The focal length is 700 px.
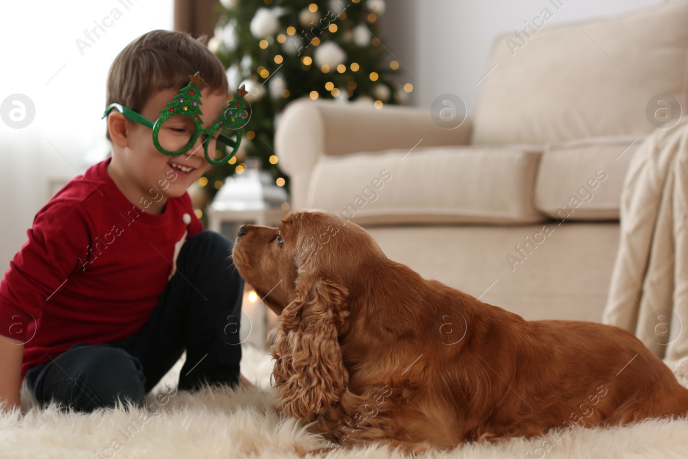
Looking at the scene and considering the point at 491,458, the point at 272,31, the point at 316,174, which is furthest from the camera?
the point at 272,31

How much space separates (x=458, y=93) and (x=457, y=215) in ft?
10.3

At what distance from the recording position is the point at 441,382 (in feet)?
4.34

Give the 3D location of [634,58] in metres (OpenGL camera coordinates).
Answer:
(1.54, 0.90, -3.69)

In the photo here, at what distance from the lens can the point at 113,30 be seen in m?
4.76

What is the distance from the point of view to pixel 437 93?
19.3 ft

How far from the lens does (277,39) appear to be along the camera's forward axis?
4.81 m

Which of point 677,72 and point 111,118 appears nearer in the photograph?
point 111,118

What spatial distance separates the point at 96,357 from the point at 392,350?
0.69 m

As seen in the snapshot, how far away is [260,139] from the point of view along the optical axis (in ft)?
15.9

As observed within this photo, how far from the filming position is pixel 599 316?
2573 millimetres

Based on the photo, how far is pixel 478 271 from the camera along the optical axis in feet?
9.22

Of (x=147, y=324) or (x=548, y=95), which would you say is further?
(x=548, y=95)

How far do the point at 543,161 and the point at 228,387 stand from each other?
1.65 metres

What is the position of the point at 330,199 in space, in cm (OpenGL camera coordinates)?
(-6, 13, -314)

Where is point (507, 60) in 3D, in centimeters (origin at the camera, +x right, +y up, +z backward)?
(101, 105, -432)

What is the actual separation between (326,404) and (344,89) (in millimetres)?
3869

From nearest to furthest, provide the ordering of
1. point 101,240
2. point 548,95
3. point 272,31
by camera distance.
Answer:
point 101,240, point 548,95, point 272,31

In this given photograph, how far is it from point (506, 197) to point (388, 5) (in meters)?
3.98

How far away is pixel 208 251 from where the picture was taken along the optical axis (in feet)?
6.06

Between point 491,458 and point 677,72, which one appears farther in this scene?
point 677,72

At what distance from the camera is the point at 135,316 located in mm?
1829

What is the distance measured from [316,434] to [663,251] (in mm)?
1470
